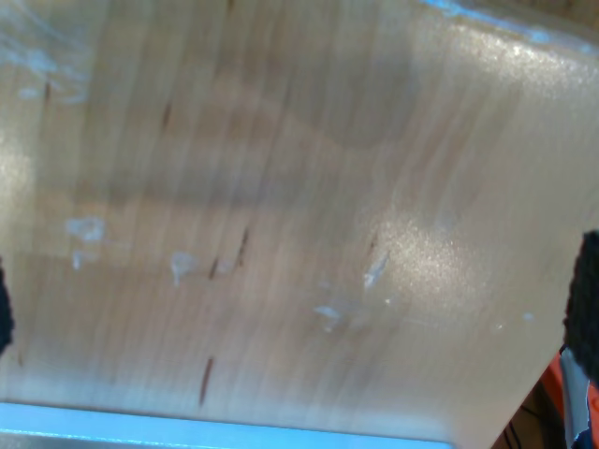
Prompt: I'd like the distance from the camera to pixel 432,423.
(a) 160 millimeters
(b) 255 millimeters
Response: (a)

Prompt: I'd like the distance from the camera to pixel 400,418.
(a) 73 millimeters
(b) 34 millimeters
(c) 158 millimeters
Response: (c)

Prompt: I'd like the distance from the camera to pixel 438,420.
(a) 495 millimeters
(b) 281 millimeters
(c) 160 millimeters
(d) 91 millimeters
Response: (c)

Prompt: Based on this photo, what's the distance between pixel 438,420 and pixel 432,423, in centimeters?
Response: 0.2 centimeters

